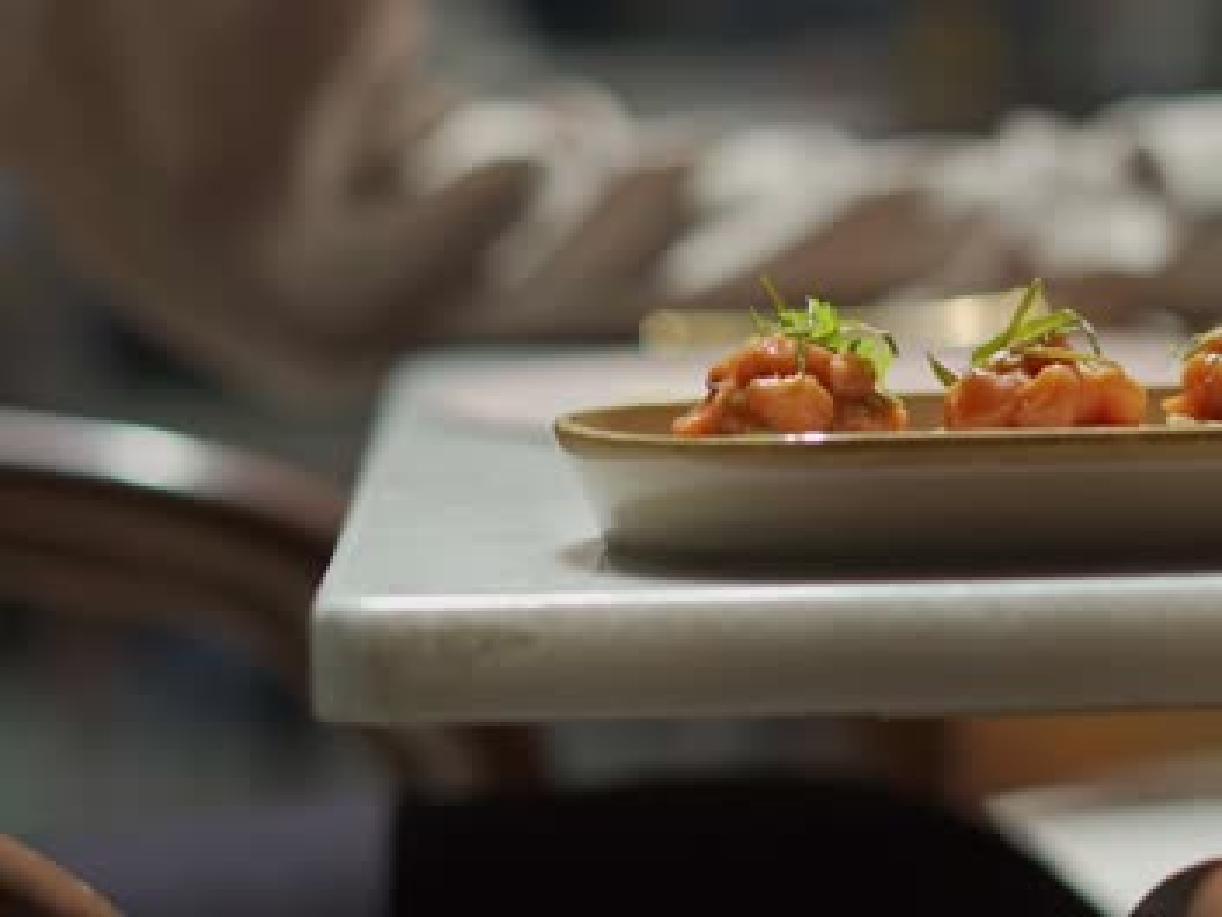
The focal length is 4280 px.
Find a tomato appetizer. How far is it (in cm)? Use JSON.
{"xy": [800, 380], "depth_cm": 92.6}
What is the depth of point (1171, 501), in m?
0.913
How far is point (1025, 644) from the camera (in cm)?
85.5
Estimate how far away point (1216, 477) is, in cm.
91.1
